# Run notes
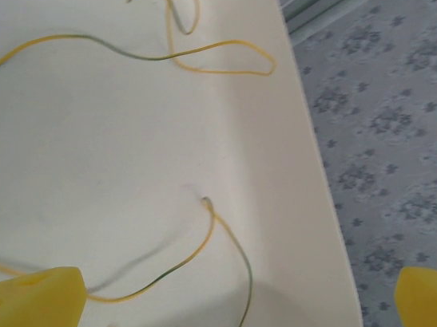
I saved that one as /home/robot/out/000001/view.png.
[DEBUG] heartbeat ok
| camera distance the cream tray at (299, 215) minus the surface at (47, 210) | 8 cm |
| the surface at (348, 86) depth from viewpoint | 42 cm |
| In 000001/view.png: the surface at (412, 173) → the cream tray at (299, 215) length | 23 cm |
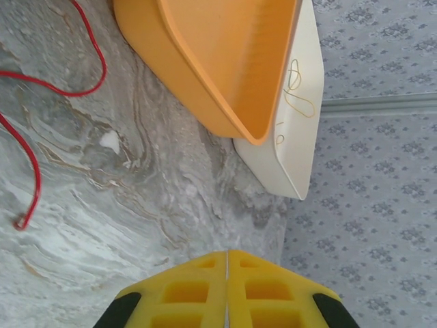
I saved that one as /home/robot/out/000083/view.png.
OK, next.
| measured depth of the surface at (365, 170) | 74 cm |
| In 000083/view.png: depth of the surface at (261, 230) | 56 cm |
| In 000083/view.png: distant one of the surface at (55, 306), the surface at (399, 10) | the surface at (399, 10) |
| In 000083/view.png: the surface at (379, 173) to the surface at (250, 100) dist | 52 cm |
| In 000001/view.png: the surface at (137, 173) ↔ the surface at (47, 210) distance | 6 cm |
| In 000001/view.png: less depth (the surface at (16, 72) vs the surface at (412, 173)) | the surface at (16, 72) |
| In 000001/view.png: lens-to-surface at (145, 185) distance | 20 cm |
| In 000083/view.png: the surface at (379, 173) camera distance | 72 cm |
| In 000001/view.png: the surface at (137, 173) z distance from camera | 20 cm |
